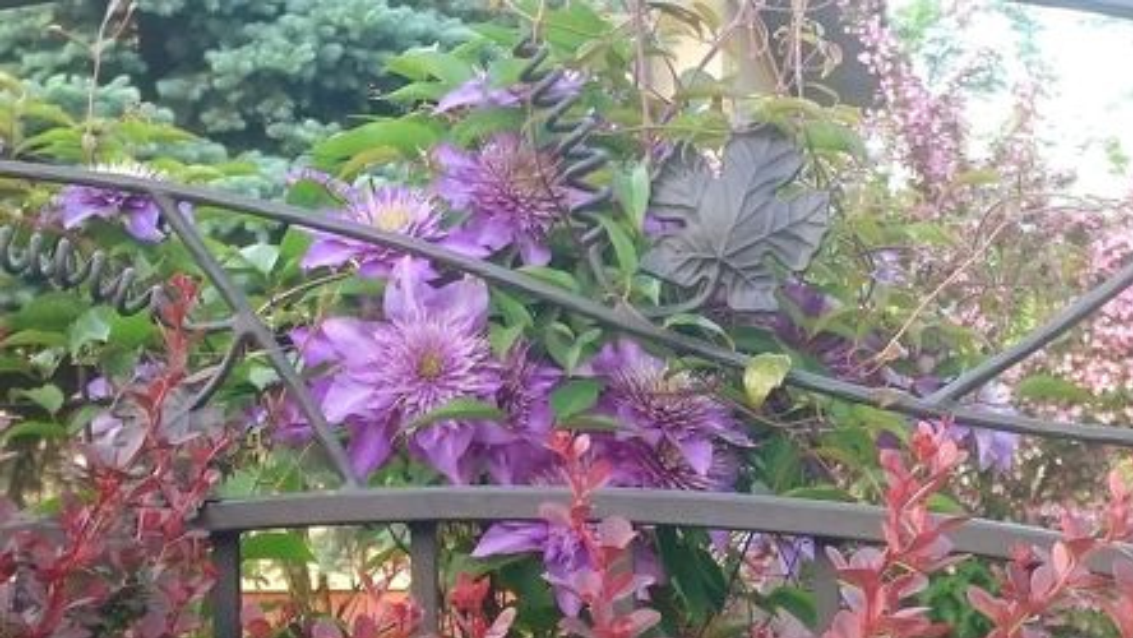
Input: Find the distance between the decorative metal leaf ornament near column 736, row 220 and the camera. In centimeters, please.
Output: ~150.2 centimeters
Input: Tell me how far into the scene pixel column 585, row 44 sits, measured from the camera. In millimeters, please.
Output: ~1652 millimeters
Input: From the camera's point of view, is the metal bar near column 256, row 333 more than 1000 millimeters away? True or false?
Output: True
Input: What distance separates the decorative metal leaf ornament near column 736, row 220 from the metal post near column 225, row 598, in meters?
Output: ~0.406 meters
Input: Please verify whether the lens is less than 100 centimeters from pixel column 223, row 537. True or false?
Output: False
